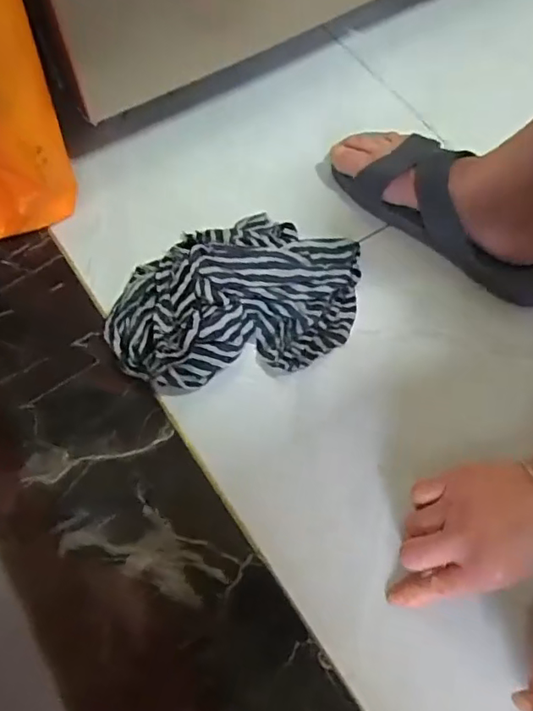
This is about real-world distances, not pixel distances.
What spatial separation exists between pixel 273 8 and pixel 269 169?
23.7 centimetres

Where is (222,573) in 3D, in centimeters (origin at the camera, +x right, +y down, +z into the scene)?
(-3.2, 16.0, 41.8)

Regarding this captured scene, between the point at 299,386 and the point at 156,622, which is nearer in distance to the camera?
the point at 156,622

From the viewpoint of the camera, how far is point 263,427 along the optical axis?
0.476 metres

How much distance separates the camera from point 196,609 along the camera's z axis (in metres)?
0.405

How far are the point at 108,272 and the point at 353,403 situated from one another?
0.254 meters

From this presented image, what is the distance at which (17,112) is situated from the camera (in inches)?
16.74

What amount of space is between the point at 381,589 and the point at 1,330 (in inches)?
14.79

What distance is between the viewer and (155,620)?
397 mm

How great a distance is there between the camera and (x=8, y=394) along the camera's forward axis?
47.0 centimetres

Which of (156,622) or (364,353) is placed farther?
(364,353)

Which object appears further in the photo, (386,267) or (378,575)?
(386,267)

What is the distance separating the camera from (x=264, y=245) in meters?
0.483

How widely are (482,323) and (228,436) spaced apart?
0.824 ft

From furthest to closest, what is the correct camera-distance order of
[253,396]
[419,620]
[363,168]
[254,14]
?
[254,14]
[363,168]
[253,396]
[419,620]

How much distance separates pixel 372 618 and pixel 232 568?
109mm

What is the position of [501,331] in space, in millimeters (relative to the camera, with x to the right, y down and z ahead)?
(212, -22, 512)

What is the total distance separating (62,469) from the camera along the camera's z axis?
437 millimetres

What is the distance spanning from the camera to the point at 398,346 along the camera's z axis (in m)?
0.502

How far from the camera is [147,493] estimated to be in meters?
0.437

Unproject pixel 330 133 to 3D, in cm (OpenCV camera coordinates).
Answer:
(6.8, -23.8, 60.9)

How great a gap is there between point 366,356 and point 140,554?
0.801 feet

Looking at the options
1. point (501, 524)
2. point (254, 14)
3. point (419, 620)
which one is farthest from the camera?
point (254, 14)
